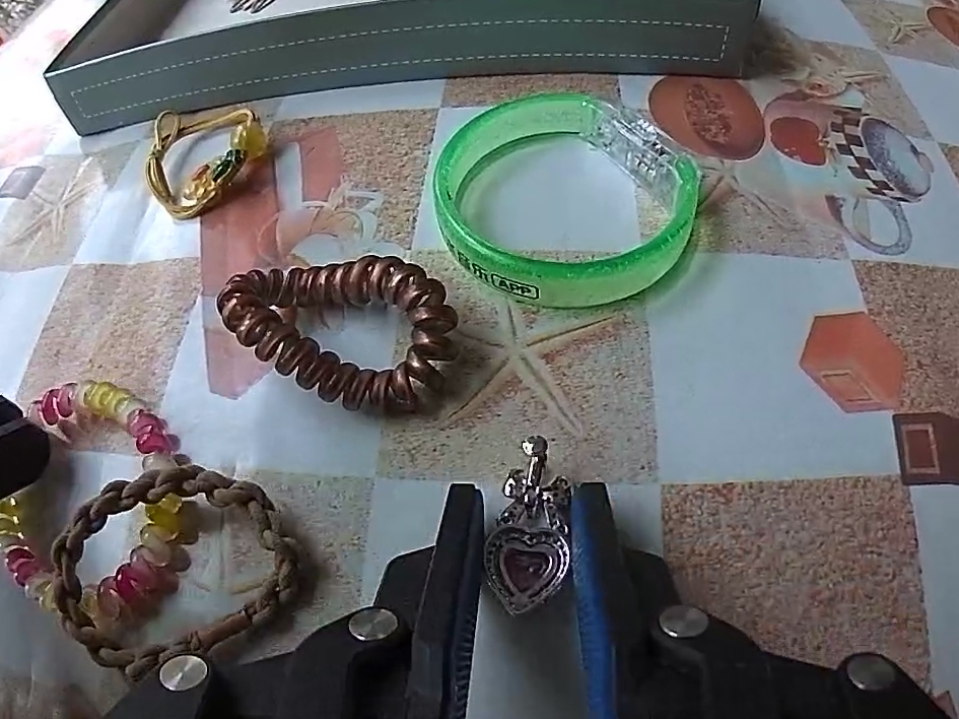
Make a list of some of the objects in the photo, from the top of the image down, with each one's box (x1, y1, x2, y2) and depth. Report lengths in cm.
green plastic bracelet: [433, 93, 700, 308], 17.4 cm
gold bracelet: [145, 108, 270, 220], 18.8 cm
brown spiral hair tie: [217, 255, 458, 413], 13.5 cm

